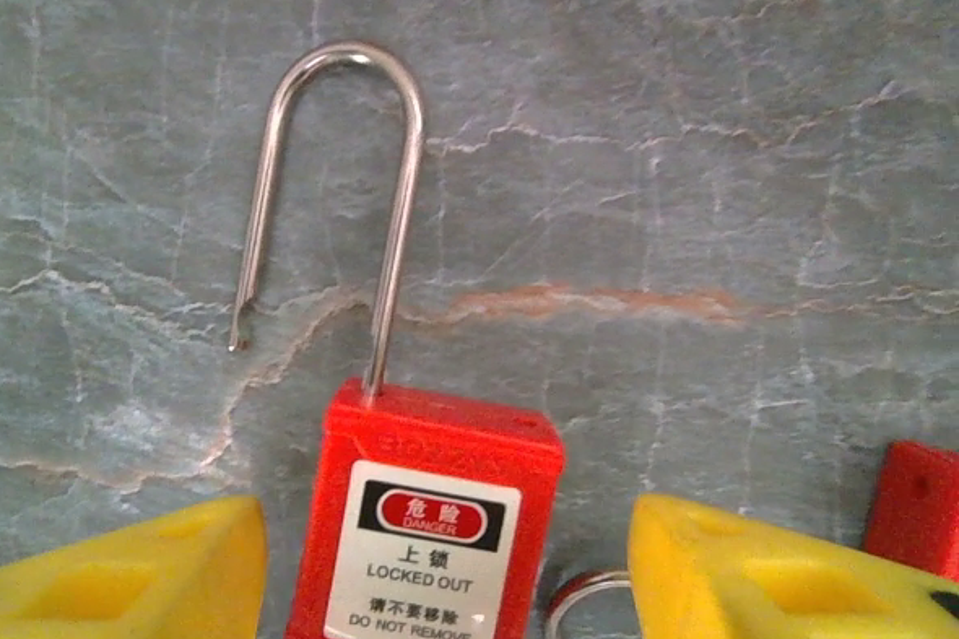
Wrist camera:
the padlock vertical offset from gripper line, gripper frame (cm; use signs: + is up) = 0.5
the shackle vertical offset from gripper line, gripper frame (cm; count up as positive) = 3.2
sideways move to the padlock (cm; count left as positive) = 0.3
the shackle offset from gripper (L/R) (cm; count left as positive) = 1.0
